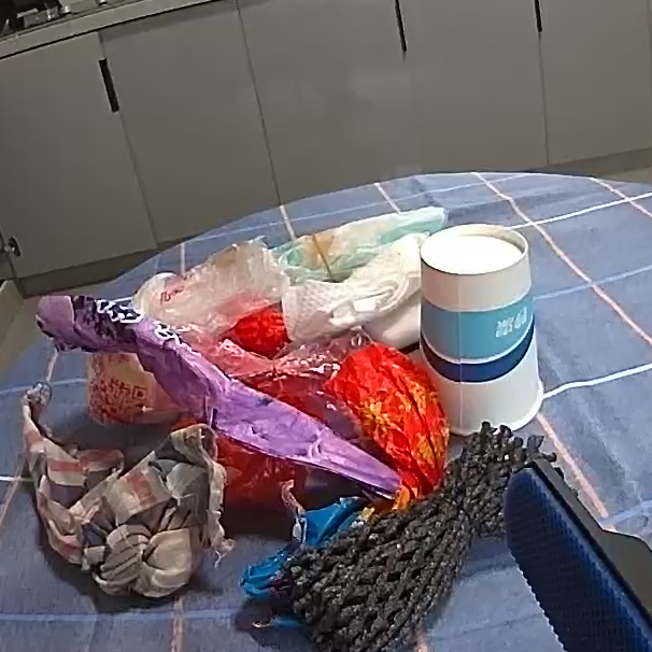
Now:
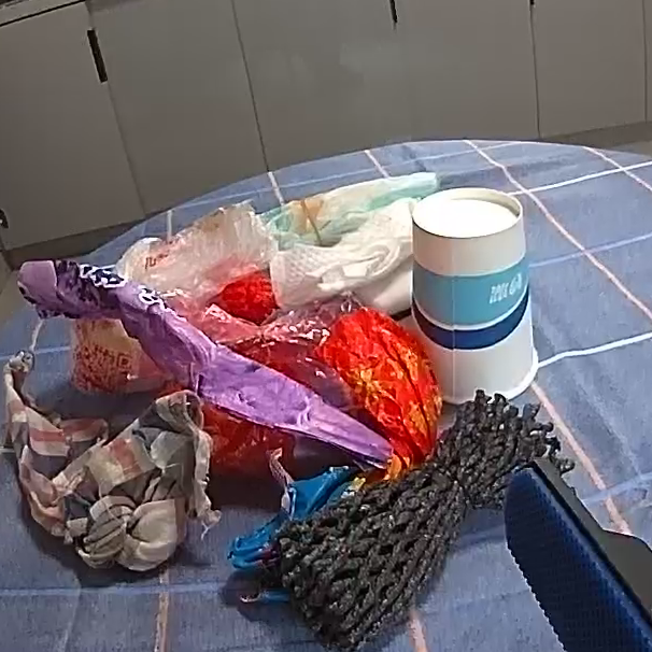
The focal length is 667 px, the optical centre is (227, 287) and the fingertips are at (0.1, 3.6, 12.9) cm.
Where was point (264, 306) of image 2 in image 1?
[276, 340]
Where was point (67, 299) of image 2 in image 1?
[84, 334]
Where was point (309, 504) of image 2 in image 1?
[320, 533]
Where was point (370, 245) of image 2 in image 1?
[380, 281]
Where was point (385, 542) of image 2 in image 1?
[393, 570]
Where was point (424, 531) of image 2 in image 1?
[431, 559]
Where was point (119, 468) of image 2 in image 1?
[136, 498]
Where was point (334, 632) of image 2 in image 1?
out of view
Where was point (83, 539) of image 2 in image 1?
[100, 567]
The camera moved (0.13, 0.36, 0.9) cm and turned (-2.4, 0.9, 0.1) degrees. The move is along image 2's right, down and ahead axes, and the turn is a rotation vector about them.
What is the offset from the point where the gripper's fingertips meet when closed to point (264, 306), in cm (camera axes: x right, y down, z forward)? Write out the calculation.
In image 1: (276, 340)
Lens distortion: small
With the camera's turn undone = (276, 340) rotated by (2.4, -0.9, -0.1) degrees = (265, 312)
Disparity in y = 312 - 306 = 6 px, too small to triangulate
Depth by eye ≈ 37.1 cm
Right of the camera = (x - centre x) * depth / focal length = (264 - 227) * 37.1 / 667 = 2.1 cm
Down from the camera = (y - centre y) * depth / focal length = (306 - 287) * 37.1 / 667 = 1.1 cm
From the fingertips = (right, down, depth) - fingertips = (2.1, 1.1, 37.1) - (0.1, 3.6, 12.9) = (2.0, -2.5, 24.2) cm
If I closed now, would that point be between the fingertips? no
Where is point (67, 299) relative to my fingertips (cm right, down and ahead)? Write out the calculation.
In image 1: (84, 334)
Lens distortion: small
With the camera's turn undone = (84, 334) rotated by (2.4, -0.9, -0.1) degrees = (73, 306)
Disparity in y = 306 - 299 = 7 px, too small to triangulate
Depth by eye ≈ 31.6 cm
Right of the camera ≈ -7.8 cm
Down from the camera ≈ 0.6 cm
From the fingertips = (right, down, depth) - fingertips = (-7.8, 0.6, 31.6) - (0.1, 3.6, 12.9) = (-7.9, -3.0, 18.7) cm
If I closed now, would that point be between the fingertips? no
